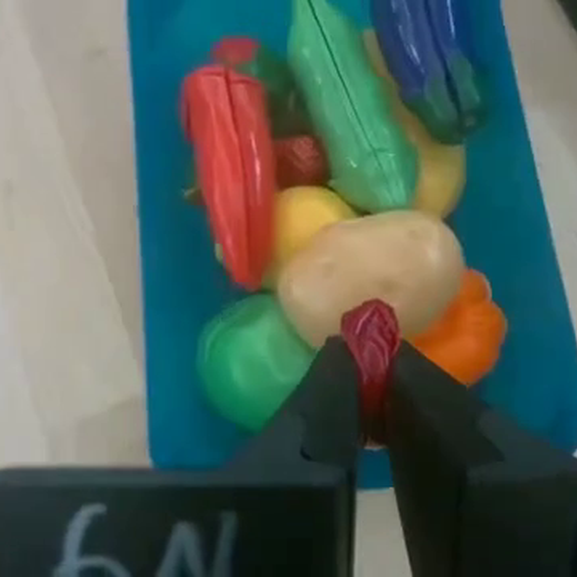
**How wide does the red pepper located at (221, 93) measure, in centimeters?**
2.6 cm

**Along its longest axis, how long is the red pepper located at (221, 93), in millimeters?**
78 mm

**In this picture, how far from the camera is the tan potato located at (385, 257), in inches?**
6.0 in

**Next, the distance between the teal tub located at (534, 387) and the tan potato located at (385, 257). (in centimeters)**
6.6 cm

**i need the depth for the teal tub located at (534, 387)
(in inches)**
6.5 in

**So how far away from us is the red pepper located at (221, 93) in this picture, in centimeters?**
17.3 cm

